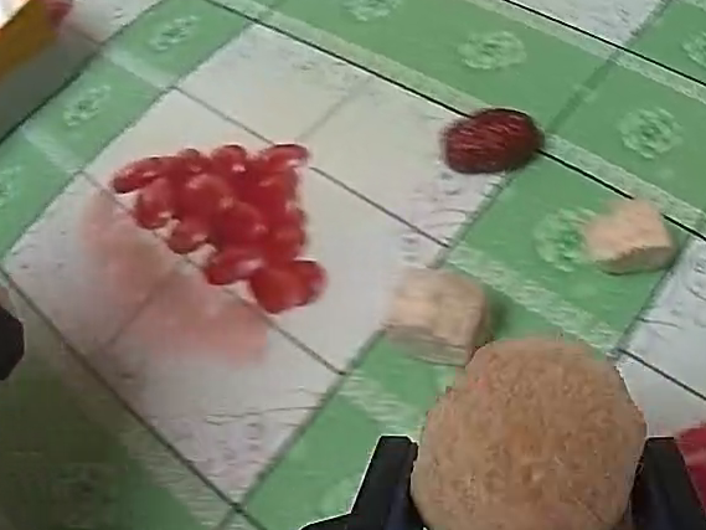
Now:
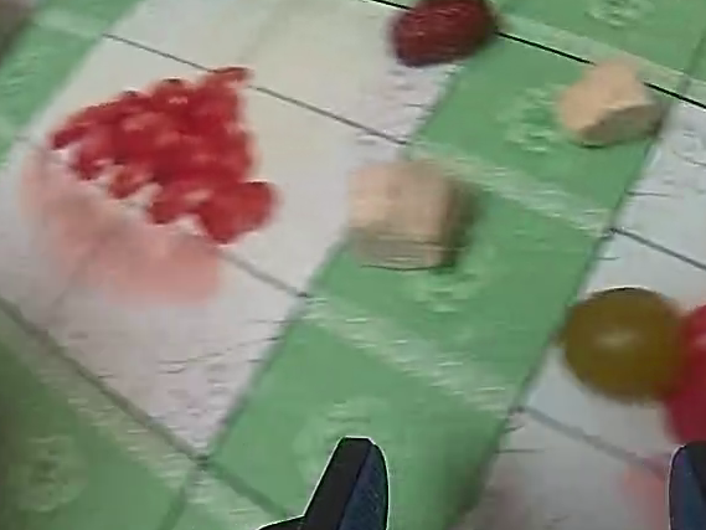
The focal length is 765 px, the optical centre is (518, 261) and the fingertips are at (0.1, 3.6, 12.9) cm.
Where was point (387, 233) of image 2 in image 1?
[427, 335]
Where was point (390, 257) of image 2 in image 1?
[424, 352]
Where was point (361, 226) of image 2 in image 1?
[403, 324]
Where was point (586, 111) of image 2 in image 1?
[612, 244]
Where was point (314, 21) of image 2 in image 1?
[372, 112]
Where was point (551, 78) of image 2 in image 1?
[583, 203]
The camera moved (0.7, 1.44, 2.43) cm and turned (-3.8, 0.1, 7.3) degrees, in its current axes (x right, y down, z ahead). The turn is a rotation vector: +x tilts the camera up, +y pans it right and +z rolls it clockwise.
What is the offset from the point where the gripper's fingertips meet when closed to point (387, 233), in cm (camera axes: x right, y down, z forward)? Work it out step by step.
In image 1: (427, 335)
Lens distortion: small
With the camera's turn undone = (427, 335) rotated by (3.8, -0.1, -7.3) degrees = (433, 295)
Shift in y = 295 - 233 = 62 px
Pixels from centre = 295 - 261 = 34 px
Depth = (focal length × move down - pixels from centre × move ahead) / shift = (765 × 1.44 - 34 × 2.43) / 62 = (1101.6 - 82.62) / 62 = 1018.98 / 62 = 16.4 cm
Right of the camera = (x - centre x) × depth / focal length = (387 - 518) × 16.4 / 765 = -2.8 cm
Down from the camera = (y - centre y) × depth / focal length = (233 - 261) × 16.4 / 765 = -0.6 cm
From the fingertips = (right, down, depth) - fingertips = (-2.8, -0.6, 16.4) - (0.1, 3.6, 12.9) = (-2.9, -4.2, 3.5) cm
Between the fingers? no
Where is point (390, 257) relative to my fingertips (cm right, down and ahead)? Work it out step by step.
In image 1: (424, 352)
Lens distortion: small
With the camera's turn undone = (424, 352) rotated by (3.8, -0.1, -7.3) degrees = (432, 312)
Shift in y = 312 - 257 = 55 px
Pixels from centre = 312 - 261 = 51 px
Depth = (focal length × move down - pixels from centre × move ahead) / shift = (765 × 1.44 - 51 × 2.43) / 55 = (1101.6 - 123.93) / 55 = 977.67 / 55 = 17.8 cm
Right of the camera = (x - centre x) × depth / focal length = (390 - 518) × 17.8 / 765 = -3.0 cm
Down from the camera = (y - centre y) × depth / focal length = (257 - 261) × 17.8 / 765 = -0.1 cm
From the fingertips = (right, down, depth) - fingertips = (-3.0, -0.1, 17.8) - (0.1, 3.6, 12.9) = (-3.1, -3.7, 4.9) cm
Between the fingers? no
